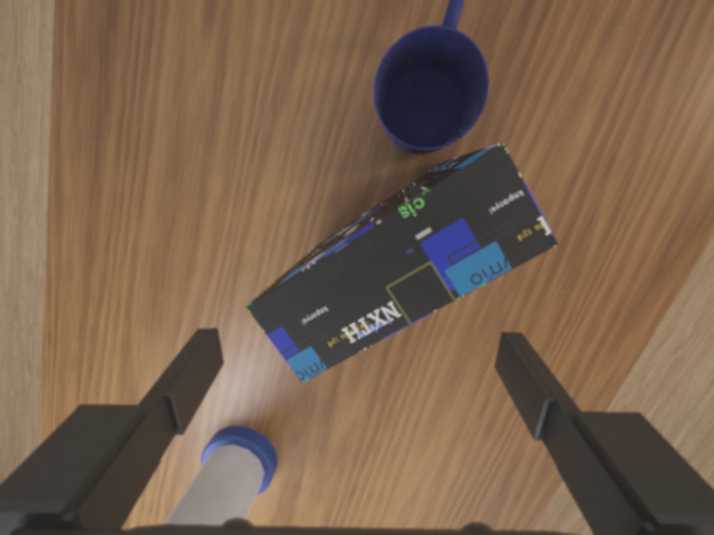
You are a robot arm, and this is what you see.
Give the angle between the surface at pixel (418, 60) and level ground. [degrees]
88 deg
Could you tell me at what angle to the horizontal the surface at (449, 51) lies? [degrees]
89 deg
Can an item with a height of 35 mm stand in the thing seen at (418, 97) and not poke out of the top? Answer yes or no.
Yes
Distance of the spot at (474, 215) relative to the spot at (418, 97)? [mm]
193 mm
